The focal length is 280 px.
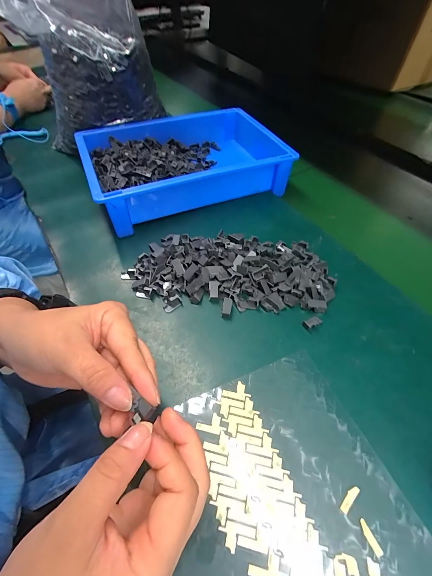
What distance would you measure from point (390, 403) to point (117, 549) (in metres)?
0.248

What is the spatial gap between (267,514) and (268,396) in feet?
0.289

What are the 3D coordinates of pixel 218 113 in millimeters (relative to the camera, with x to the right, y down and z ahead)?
(5, -326, 521)

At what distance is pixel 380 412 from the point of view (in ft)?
0.841

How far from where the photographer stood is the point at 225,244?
375mm

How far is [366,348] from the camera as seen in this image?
30.2 cm

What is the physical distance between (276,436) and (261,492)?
4.3 cm

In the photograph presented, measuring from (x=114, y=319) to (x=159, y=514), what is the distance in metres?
0.116

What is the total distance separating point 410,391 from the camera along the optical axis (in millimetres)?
267

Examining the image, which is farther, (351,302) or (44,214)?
(44,214)

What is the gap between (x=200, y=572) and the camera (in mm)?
194

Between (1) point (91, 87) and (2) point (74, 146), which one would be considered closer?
(1) point (91, 87)

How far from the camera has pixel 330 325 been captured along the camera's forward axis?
1.035ft

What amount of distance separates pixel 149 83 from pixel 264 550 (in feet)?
2.010

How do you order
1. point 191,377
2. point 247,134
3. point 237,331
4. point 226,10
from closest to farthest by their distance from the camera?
point 191,377, point 237,331, point 247,134, point 226,10

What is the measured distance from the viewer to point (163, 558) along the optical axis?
123 millimetres

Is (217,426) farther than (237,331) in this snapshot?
No

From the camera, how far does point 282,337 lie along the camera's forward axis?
305 millimetres

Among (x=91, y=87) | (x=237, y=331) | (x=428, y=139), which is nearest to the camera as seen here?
(x=237, y=331)

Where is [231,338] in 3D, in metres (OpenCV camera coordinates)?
(0.017, 0.056, 0.309)

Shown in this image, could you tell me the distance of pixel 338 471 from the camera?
0.228 metres

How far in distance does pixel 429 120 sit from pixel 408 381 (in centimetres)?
72.9

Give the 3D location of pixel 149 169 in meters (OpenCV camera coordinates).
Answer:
(-0.105, -0.186, 0.439)
